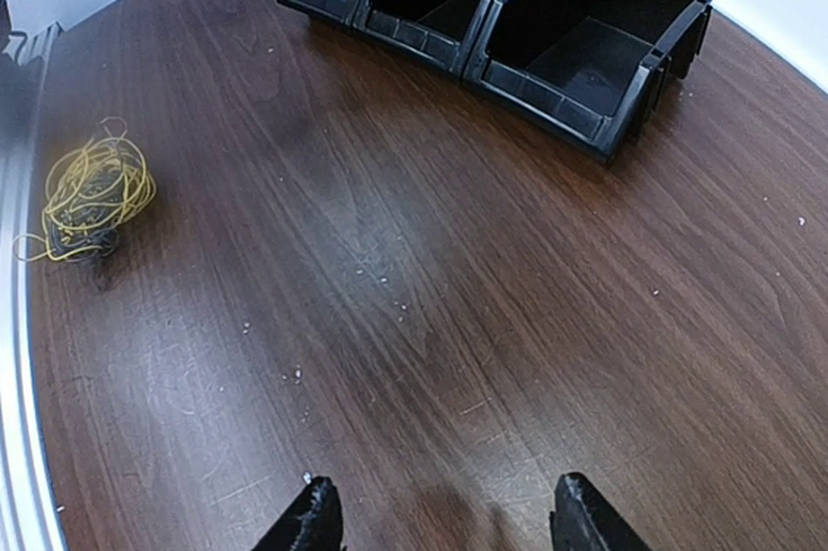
fingertips → the black plastic divided bin at pixel (581, 38): 40.2 centimetres
finger alignment to the black three-part bin at pixel (555, 21): Right by 9.2 centimetres, up by 9.9 centimetres
jaw tips to the black three-part bin at pixel (555, 21) forward along the gripper's axis: 35.5 centimetres
